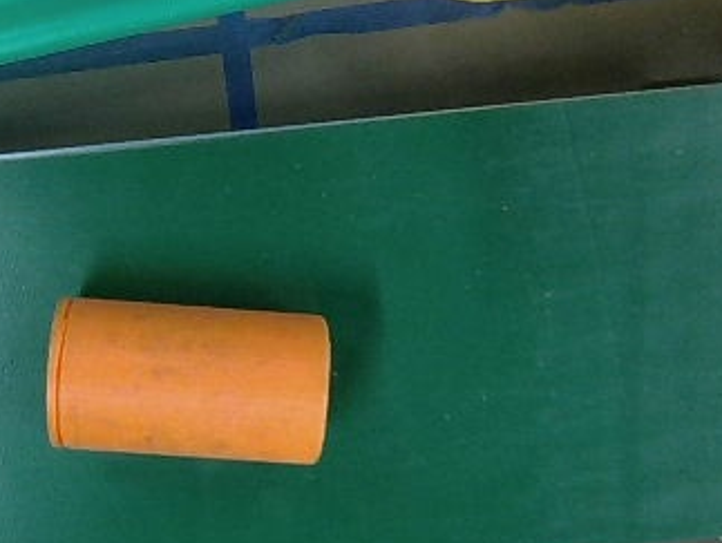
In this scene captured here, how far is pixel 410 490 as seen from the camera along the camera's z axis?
0.34m

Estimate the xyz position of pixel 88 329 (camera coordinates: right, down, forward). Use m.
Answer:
(-0.079, 0.017, 0.297)

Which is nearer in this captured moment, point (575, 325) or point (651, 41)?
point (575, 325)

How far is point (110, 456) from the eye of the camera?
0.33 m

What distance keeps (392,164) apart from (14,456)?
152 millimetres

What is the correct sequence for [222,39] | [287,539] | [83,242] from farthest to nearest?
[222,39]
[287,539]
[83,242]

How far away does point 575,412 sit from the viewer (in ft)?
1.14

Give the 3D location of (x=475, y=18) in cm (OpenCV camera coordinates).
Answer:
(4.0, -9.1, 39.4)

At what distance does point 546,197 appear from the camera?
0.34 metres

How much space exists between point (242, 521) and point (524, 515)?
94mm

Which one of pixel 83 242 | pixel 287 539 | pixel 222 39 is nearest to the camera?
pixel 83 242

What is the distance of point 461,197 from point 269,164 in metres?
0.06

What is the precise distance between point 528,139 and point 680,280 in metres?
0.07

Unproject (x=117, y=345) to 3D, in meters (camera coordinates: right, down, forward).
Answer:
(-0.071, 0.021, 0.297)

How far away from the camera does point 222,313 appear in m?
0.31

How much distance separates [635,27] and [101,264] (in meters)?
0.22

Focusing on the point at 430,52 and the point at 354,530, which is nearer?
the point at 354,530

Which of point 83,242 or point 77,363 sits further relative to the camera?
point 83,242

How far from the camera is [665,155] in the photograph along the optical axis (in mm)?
338

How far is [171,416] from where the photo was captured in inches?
11.68

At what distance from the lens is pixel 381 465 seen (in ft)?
1.12

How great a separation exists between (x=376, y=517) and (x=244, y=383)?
7.8cm

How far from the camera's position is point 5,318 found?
12.54 inches
